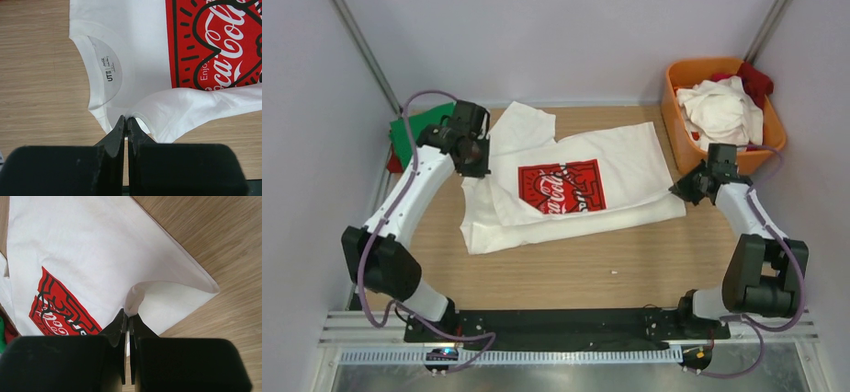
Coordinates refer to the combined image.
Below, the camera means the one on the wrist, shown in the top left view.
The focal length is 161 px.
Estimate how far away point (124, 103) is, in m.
0.337
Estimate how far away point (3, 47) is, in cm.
29.9
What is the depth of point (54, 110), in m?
0.344
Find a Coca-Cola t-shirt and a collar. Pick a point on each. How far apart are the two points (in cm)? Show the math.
Coca-Cola t-shirt: at (135, 36), depth ≈ 29.1 cm
Collar: at (104, 67), depth ≈ 31.1 cm
Offset across the image ≈ 7.8 cm
Depth offset = 31.1 − 29.1 = 2.0 cm
Total distance = √(offset across the image² + depth offset²) = √(7.8² + 2.0²) = 8.1 cm
